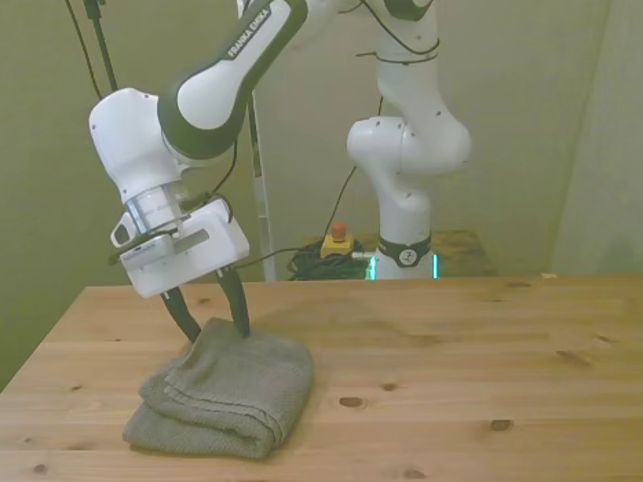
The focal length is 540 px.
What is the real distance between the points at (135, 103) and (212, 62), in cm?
12.5
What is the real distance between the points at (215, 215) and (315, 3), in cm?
31.7
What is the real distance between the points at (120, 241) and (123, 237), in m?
0.009
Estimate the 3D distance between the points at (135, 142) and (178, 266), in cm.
16.4
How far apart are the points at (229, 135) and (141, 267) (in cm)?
24.1
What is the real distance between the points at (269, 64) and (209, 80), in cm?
8.3
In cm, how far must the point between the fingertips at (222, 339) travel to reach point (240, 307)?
6.4
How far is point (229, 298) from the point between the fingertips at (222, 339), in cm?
7.7
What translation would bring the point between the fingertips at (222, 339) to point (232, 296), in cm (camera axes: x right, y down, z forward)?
2.2, -5.9, -4.8
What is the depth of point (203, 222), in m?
0.69
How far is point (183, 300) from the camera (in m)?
0.79
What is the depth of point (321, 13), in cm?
73.9
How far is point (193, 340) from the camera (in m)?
0.79
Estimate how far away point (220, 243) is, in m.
0.69
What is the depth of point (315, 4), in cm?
72.1
